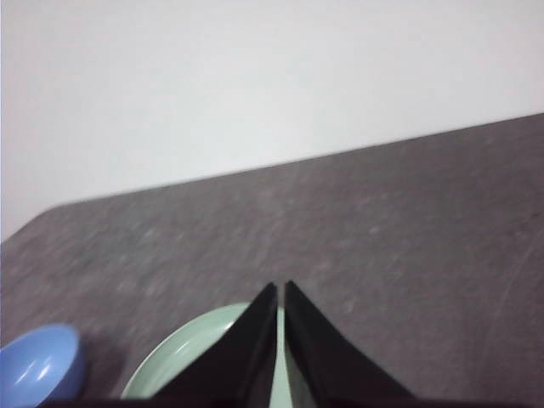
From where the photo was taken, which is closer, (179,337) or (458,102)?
(179,337)

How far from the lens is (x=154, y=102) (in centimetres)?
77.8

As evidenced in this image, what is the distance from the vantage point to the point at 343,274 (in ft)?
1.53

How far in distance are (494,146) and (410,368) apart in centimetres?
43.0

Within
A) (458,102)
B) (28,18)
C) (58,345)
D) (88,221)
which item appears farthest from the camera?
(88,221)

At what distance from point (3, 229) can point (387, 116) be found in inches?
40.62

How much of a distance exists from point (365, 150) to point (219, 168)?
311 millimetres

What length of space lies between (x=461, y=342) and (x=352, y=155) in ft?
1.47

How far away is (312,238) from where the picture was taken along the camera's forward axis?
54.7 cm

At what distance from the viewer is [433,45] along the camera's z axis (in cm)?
64.0

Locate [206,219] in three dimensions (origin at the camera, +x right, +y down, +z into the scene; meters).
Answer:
(-0.129, 0.030, 0.686)

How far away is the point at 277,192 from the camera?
2.295 feet

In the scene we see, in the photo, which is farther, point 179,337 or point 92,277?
point 92,277

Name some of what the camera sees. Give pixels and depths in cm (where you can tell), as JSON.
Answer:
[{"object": "blue bowl", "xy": [38, 365], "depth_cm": 46.0}, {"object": "green plate", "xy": [191, 357]}]

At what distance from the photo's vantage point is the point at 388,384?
7.0 centimetres

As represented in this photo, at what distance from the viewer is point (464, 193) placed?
1.752 feet

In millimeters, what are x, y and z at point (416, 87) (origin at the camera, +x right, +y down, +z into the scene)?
(242, -203, 679)

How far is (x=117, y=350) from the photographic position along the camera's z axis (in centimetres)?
46.6
